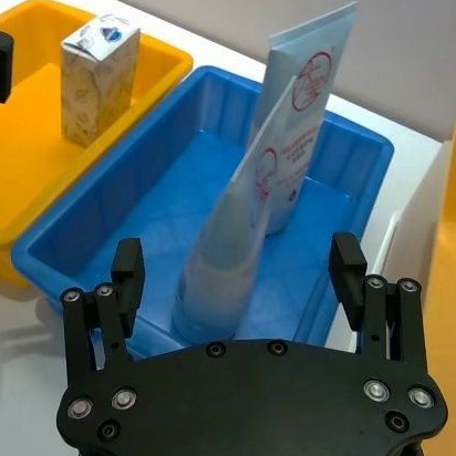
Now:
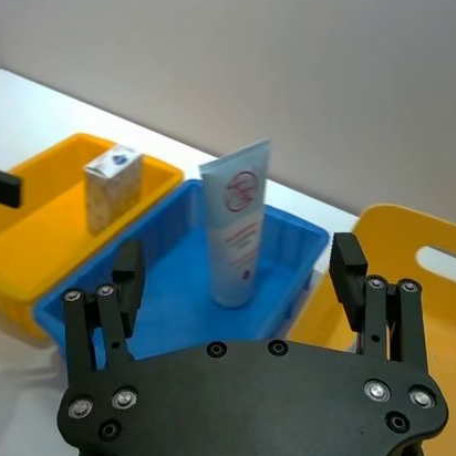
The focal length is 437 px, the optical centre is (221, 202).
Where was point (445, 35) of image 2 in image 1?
out of view
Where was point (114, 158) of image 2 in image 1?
[103, 32]
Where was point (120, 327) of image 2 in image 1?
on the gripper
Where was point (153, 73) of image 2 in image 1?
out of view
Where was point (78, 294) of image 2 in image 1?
on the gripper
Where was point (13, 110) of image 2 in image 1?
out of view
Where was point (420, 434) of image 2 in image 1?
on the gripper
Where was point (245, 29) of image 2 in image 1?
out of view
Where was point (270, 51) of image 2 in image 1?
out of view
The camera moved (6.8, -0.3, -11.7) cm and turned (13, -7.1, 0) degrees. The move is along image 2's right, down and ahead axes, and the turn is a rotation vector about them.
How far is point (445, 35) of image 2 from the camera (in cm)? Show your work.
In image 1: out of view, so can't triangulate
Depth ≈ 39.3 cm
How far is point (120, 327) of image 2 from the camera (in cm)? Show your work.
In image 1: it moves with the camera, so can't triangulate
Depth ≈ 14.2 cm
